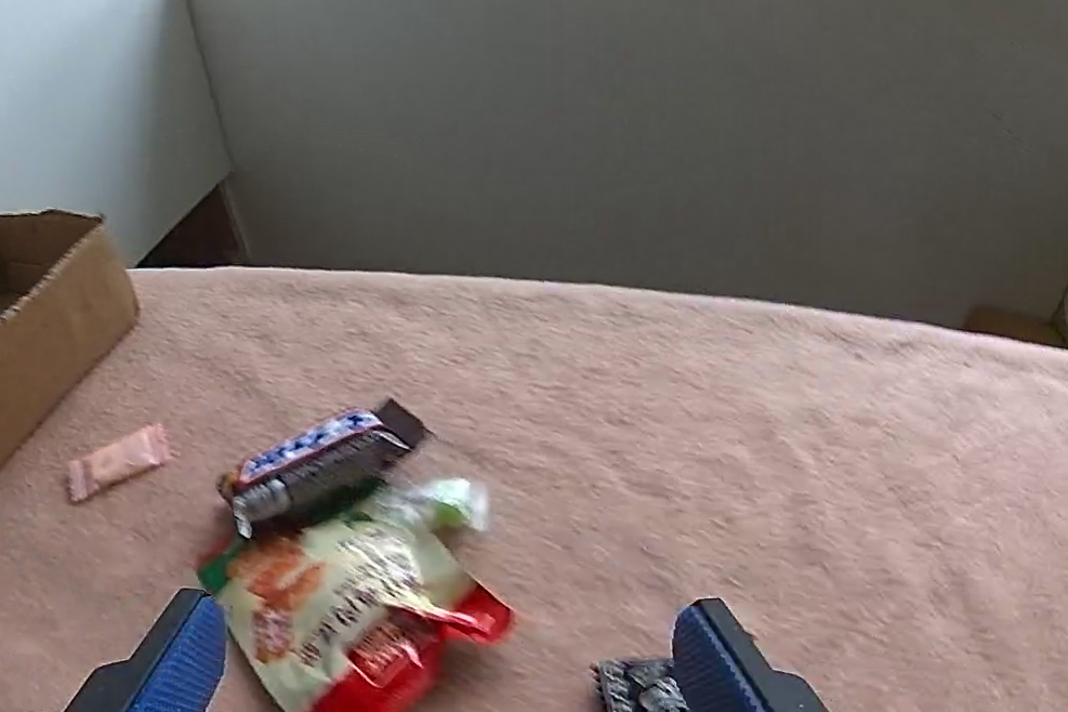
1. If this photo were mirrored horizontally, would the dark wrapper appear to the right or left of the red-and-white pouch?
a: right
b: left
b
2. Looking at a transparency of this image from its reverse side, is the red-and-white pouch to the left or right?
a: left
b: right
b
